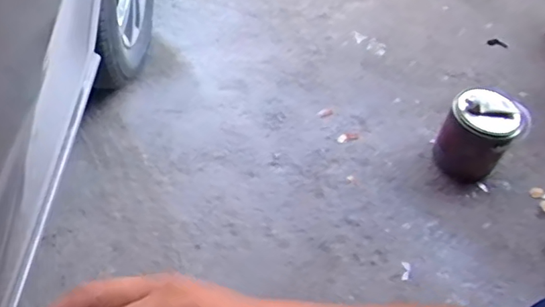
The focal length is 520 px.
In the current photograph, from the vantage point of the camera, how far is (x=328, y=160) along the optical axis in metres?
1.275

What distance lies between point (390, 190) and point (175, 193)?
0.501m

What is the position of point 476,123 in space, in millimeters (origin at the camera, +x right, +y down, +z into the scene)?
(459, -68, 1184)

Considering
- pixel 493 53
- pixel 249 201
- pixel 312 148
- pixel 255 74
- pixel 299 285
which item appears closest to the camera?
pixel 299 285

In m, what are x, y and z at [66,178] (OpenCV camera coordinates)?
(-0.458, 0.055, 1.147)

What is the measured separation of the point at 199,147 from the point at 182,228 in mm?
238

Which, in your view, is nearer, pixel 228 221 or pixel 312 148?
pixel 228 221

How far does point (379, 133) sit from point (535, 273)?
0.473 metres

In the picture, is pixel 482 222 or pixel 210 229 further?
pixel 482 222

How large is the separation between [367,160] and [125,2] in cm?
69.6

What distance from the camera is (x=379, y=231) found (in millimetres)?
1164

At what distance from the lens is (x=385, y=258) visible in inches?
44.04

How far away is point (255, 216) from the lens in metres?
1.144

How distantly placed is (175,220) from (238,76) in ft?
1.621

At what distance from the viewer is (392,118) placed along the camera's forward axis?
1410 millimetres

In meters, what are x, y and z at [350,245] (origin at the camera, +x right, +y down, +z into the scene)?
(0.169, 0.199, 1.130)

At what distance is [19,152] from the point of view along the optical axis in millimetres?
666

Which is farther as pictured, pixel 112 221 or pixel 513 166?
pixel 513 166

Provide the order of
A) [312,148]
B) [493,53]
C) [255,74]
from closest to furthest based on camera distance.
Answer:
[312,148]
[255,74]
[493,53]

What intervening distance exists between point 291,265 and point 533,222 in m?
0.593

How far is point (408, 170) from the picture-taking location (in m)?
1.273

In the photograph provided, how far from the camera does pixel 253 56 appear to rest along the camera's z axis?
1484 mm

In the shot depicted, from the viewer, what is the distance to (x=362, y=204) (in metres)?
1.202
